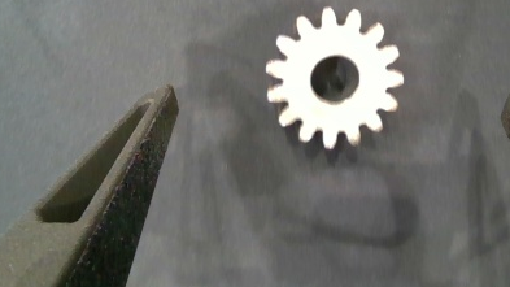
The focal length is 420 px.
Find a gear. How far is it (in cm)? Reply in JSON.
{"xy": [332, 42], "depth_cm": 12.7}
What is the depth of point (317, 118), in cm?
13.0
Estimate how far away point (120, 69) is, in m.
0.146
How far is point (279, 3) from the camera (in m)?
0.147
